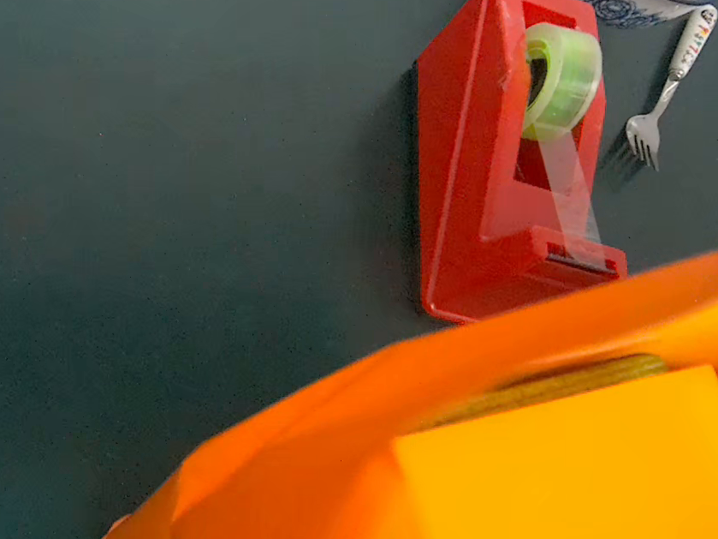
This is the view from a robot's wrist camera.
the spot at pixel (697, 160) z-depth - 18.2 in.
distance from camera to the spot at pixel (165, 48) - 11.4 in.
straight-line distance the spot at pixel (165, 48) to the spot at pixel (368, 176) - 4.9 in.
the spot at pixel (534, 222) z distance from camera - 11.2 in.
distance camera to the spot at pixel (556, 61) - 11.5 in.
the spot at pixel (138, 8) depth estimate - 11.4 in.
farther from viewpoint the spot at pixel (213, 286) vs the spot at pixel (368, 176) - The spot at pixel (368, 176).
